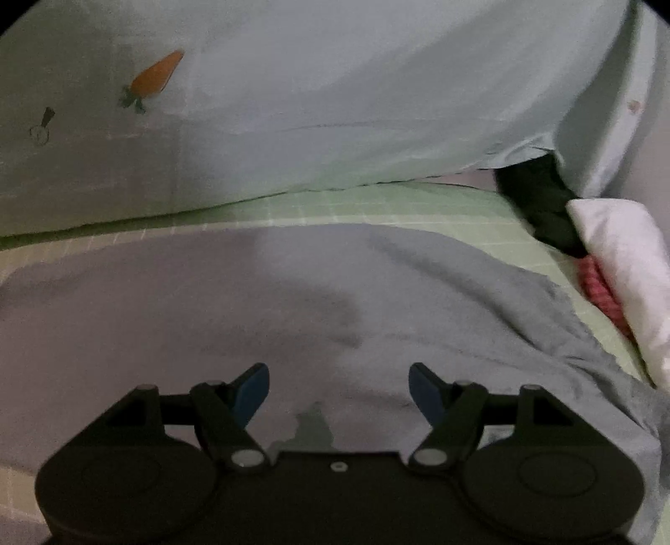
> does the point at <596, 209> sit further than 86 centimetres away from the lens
No.
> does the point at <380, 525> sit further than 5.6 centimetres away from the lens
No.
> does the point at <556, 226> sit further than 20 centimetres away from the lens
Yes.
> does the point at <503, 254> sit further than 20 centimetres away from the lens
Yes.
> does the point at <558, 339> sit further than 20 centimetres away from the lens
Yes.
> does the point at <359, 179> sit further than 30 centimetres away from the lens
Yes.
